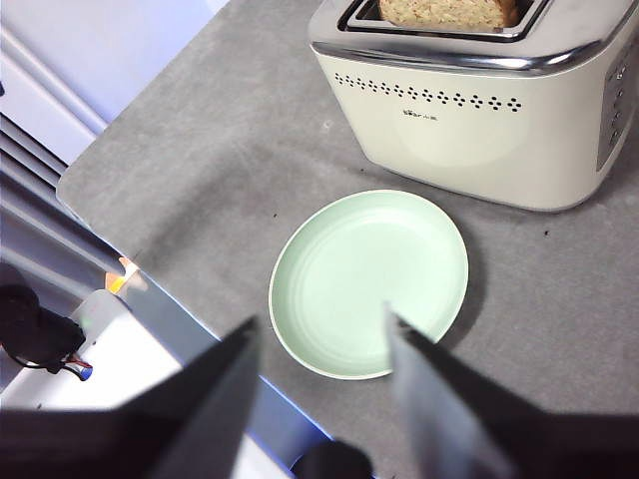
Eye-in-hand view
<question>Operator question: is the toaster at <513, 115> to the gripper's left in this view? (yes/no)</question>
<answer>No</answer>
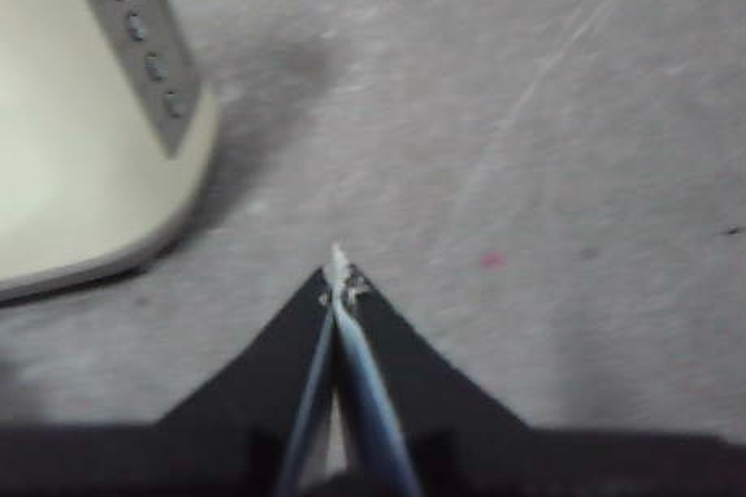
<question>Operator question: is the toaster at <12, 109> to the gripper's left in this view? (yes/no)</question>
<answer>Yes</answer>
